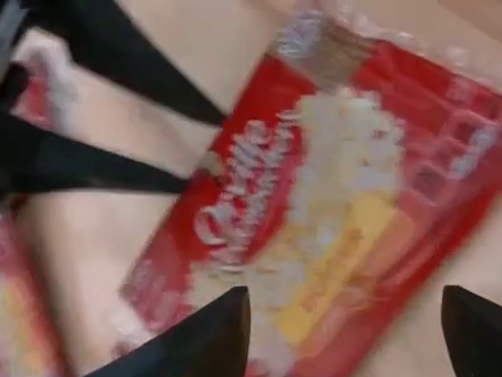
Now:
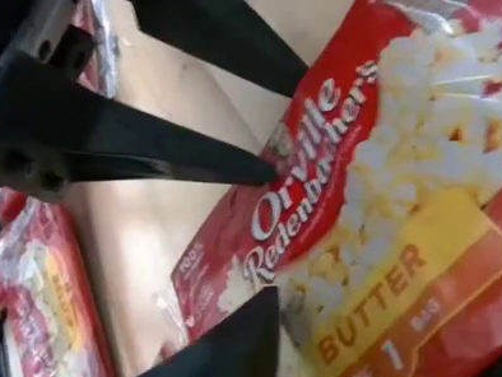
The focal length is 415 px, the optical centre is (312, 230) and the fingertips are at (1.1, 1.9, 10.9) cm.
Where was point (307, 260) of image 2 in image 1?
[268, 252]
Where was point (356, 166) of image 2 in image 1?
[297, 182]
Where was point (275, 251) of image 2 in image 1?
[234, 250]
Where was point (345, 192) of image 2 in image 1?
[292, 201]
